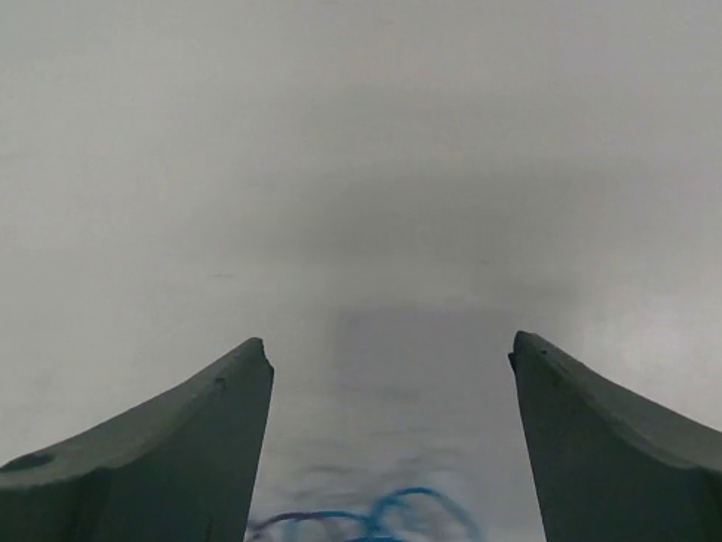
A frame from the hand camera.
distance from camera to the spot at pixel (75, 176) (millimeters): 228
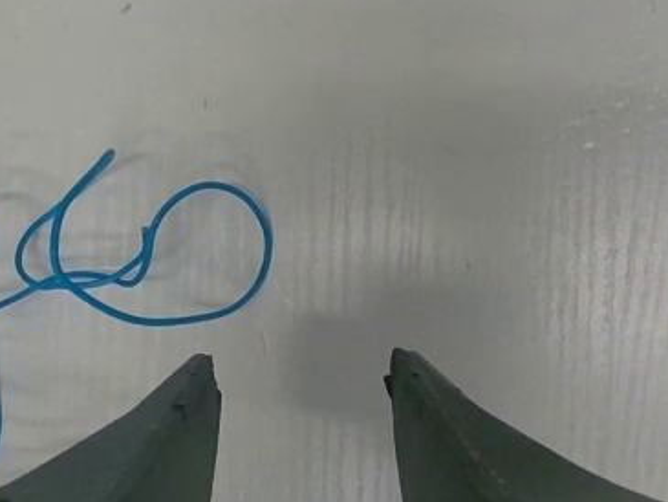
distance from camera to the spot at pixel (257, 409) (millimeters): 195
